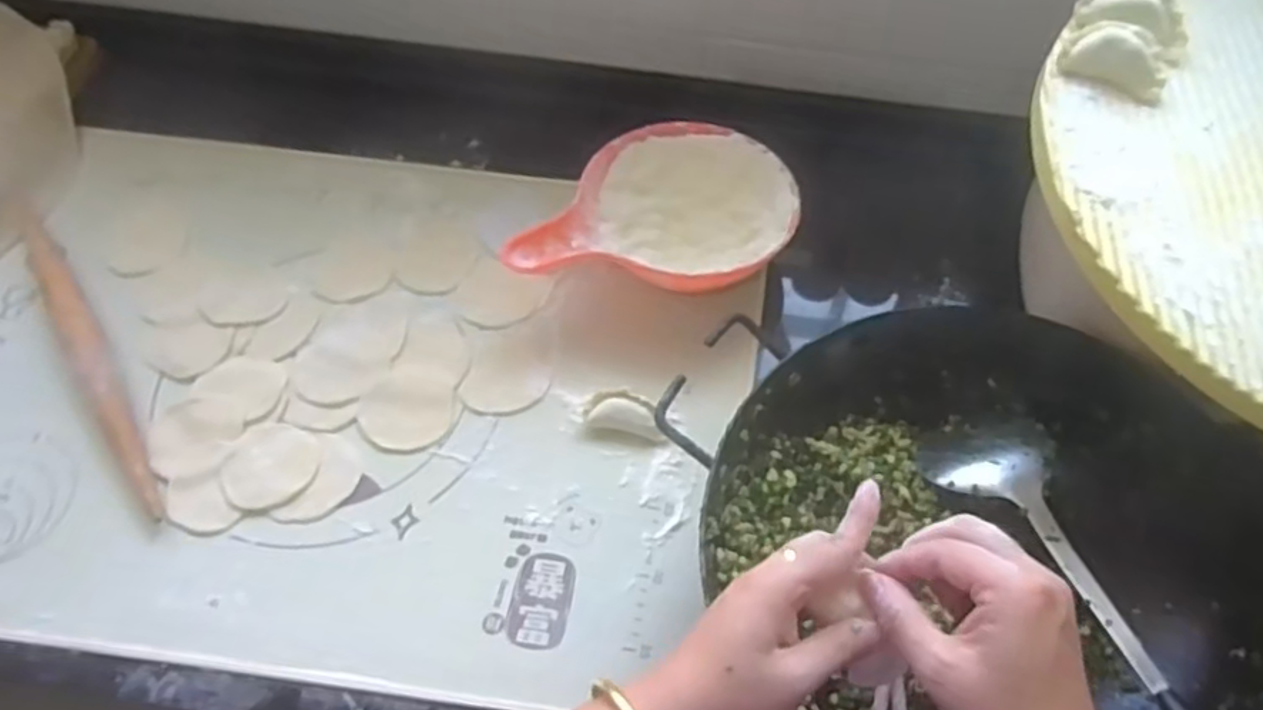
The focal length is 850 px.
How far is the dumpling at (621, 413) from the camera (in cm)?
62.6
